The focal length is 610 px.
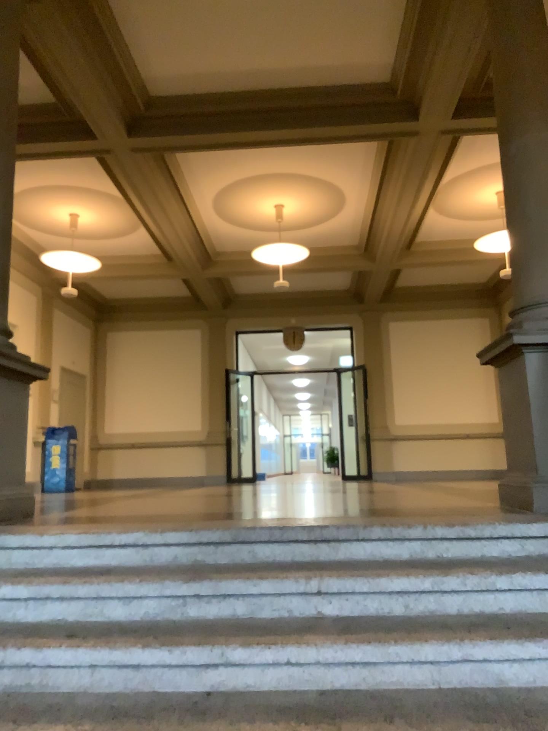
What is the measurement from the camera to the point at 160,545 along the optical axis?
8.73 ft

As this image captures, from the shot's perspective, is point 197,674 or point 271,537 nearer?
point 197,674

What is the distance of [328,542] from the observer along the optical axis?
2611mm

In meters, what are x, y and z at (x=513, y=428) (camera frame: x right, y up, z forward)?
(1.35, -0.40, 3.43)

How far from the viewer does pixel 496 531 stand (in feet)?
8.60

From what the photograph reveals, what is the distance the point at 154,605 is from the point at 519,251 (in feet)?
8.35

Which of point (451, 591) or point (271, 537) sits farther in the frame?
point (271, 537)

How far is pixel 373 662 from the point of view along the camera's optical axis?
6.49 feet

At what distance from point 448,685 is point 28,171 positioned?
4.05m

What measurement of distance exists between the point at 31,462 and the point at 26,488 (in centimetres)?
15

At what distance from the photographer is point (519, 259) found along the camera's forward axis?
3.32m

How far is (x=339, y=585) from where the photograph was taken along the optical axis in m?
2.35

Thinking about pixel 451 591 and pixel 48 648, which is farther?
pixel 451 591

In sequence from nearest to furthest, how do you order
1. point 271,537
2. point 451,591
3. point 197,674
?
point 197,674 → point 451,591 → point 271,537

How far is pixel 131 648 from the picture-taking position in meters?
2.05

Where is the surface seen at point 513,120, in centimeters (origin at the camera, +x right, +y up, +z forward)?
(137, 135, 348)

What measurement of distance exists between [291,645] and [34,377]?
236 cm

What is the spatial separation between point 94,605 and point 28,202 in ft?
10.6

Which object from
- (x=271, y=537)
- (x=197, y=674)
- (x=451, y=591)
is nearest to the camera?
(x=197, y=674)

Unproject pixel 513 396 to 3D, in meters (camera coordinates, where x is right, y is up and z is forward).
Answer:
(1.35, -0.22, 3.43)

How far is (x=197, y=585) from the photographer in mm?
2436

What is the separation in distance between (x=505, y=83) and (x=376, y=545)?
2759 mm

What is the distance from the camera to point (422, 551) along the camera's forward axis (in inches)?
101
